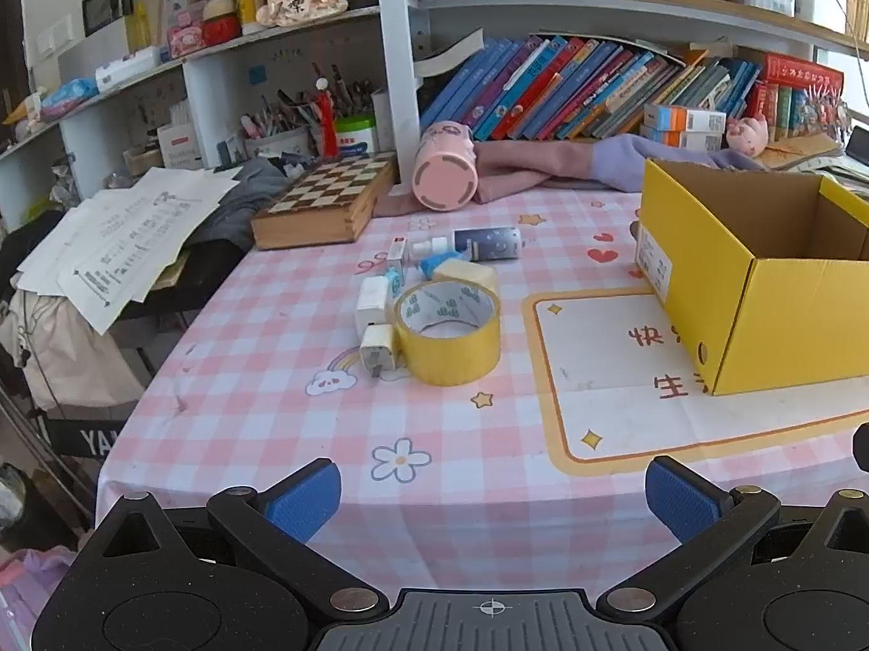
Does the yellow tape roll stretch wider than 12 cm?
No
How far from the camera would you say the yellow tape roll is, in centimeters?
42.6
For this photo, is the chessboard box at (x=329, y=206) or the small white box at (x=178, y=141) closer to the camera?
chessboard box
